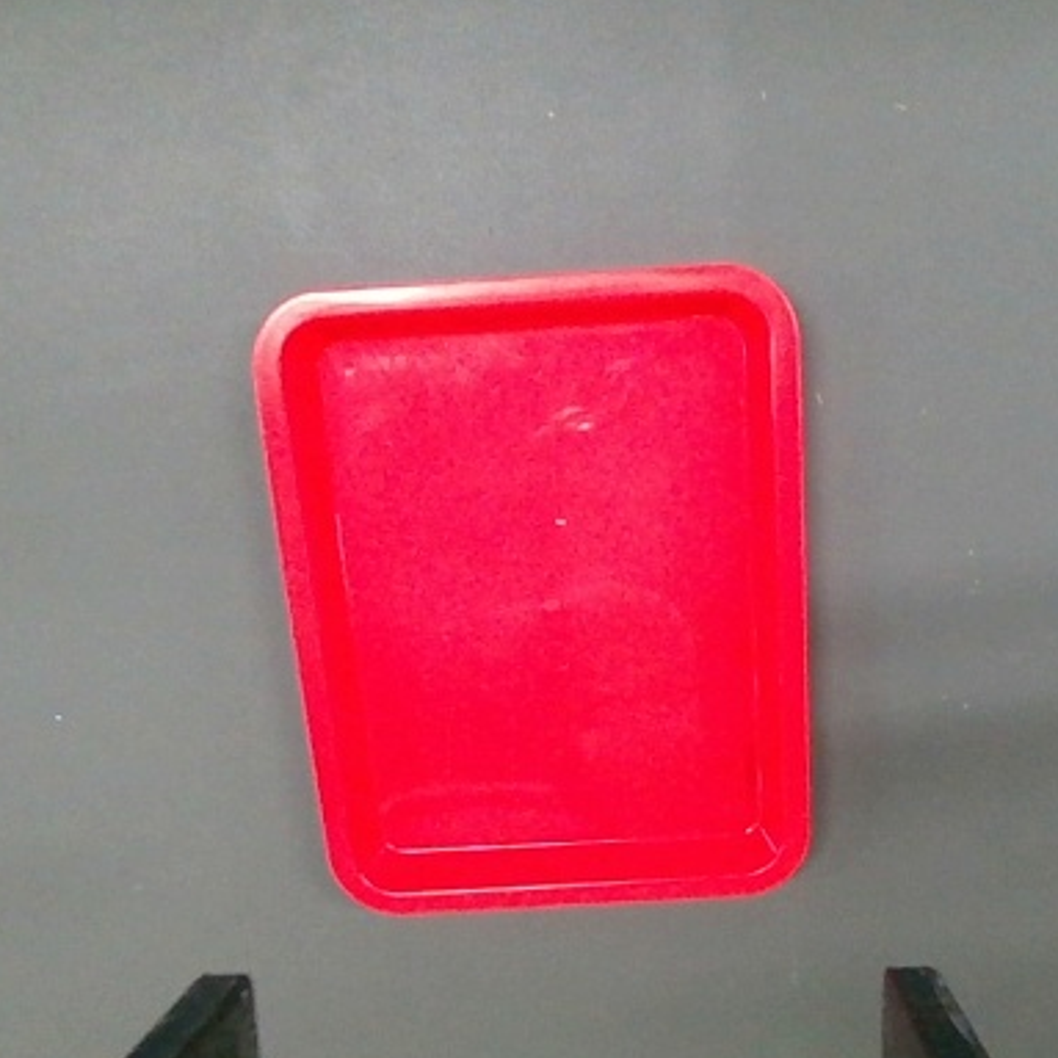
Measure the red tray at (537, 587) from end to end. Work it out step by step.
Real span ≈ 33.4 cm
Edges: (523, 279), (558, 905)
Span in the image = sqrt((558 - 523)^2 + (905 - 279)^2) = 627 px
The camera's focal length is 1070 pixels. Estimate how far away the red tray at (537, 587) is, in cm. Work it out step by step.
Depth = focal length * real span / span in the image = 1070 * 33.4 / 627 = 57.0 cm
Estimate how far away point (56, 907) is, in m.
0.62
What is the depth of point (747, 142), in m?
0.52
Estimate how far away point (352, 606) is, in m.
0.57
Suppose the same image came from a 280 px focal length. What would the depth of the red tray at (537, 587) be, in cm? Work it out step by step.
Depth = focal length * real span / span in the image = 280 * 33.4 / 627 = 14.9 cm
